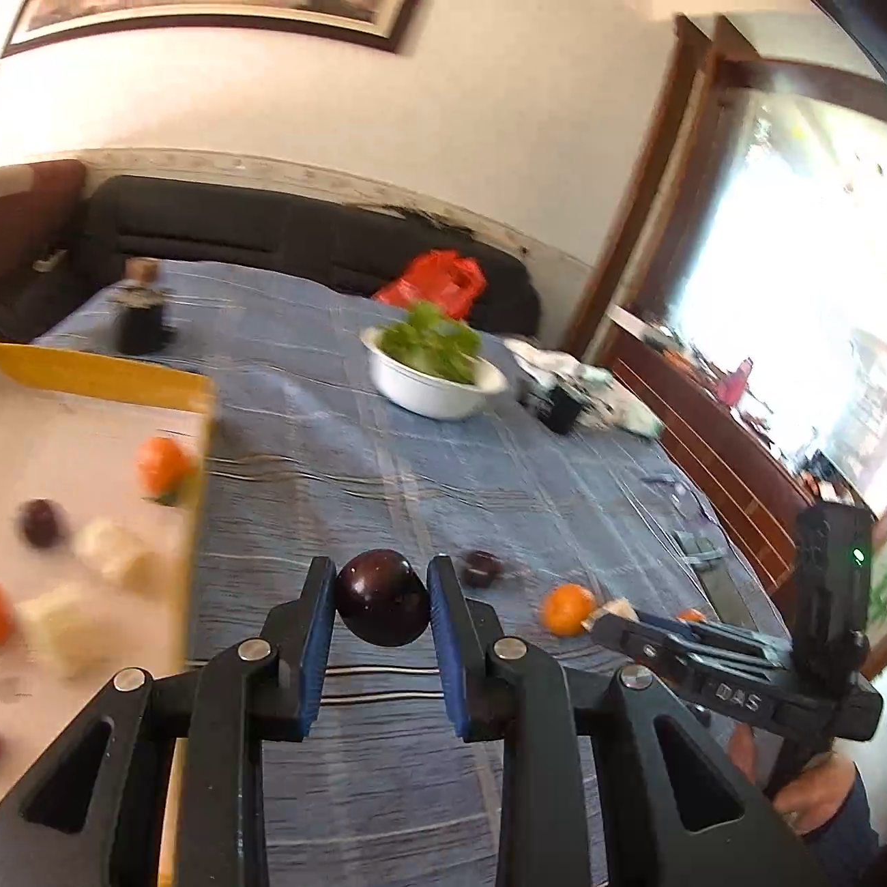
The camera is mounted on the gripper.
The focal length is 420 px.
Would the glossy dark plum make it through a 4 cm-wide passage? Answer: Yes
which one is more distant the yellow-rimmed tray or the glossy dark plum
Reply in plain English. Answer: The yellow-rimmed tray, I'd say.
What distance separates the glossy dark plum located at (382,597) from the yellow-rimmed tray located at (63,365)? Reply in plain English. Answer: 30.9 cm or so.
